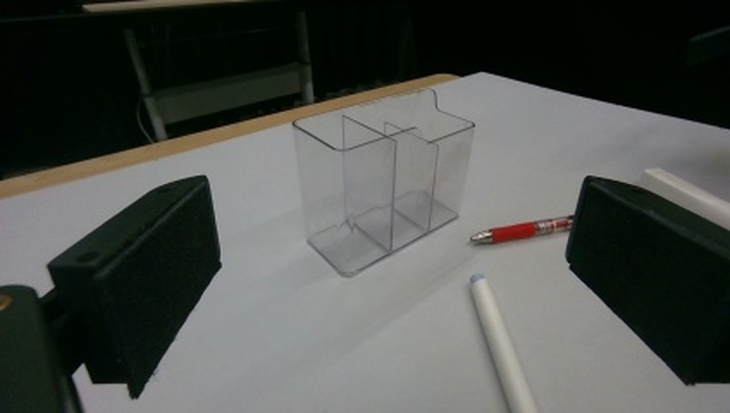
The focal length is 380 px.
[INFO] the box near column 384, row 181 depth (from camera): 10 inches
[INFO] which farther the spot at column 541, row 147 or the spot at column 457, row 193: the spot at column 541, row 147
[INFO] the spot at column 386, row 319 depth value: 10 inches
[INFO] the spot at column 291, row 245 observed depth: 12 inches
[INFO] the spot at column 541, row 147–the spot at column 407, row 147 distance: 11 inches
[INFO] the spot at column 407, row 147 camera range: 10 inches
